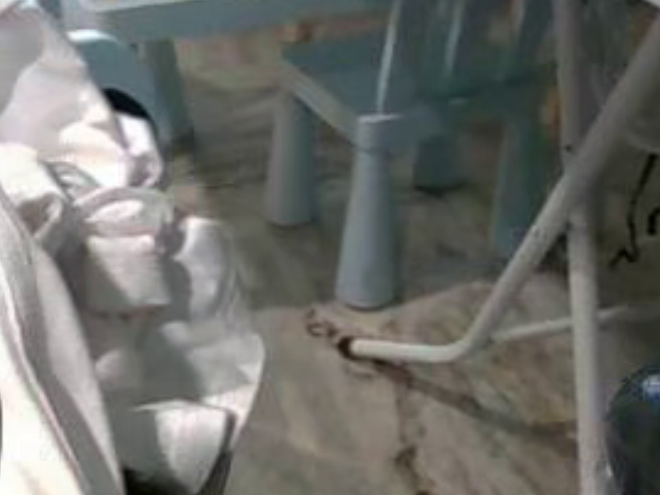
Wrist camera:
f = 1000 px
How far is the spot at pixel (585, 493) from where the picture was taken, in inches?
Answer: Depth: 37.1 inches.
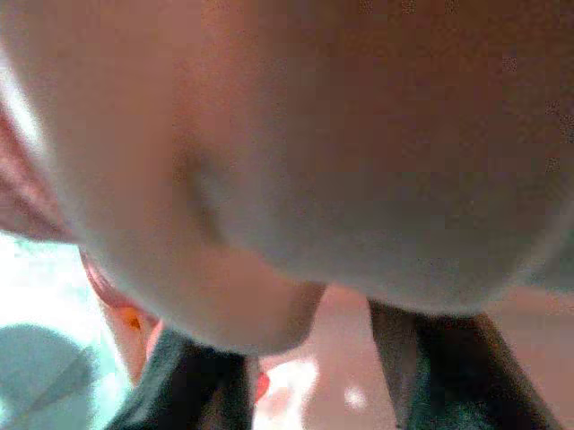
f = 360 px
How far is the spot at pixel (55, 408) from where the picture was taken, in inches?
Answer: Depth: 24.4 inches.
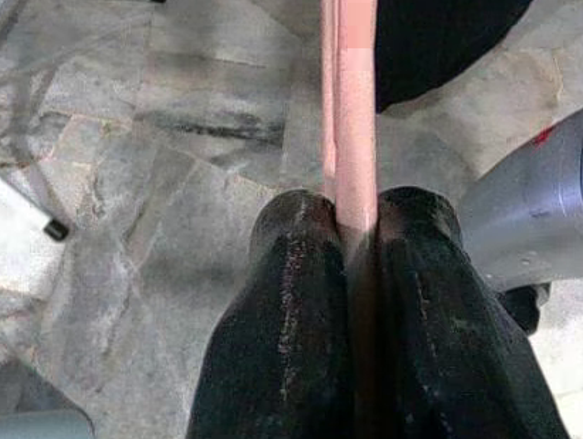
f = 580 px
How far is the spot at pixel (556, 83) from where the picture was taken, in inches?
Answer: Depth: 38.3 inches.
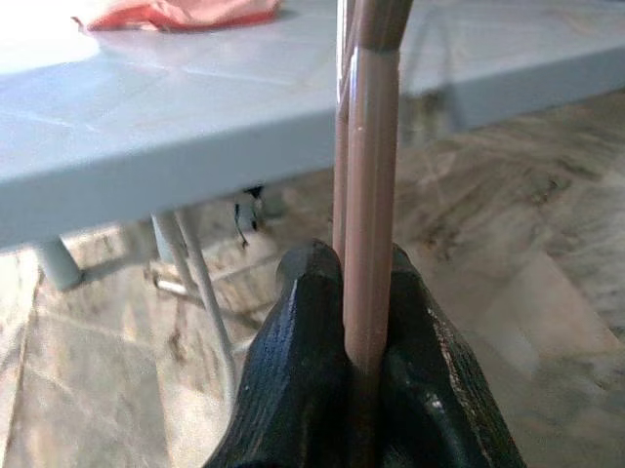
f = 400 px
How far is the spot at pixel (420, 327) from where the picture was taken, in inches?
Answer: Depth: 2.4 inches.
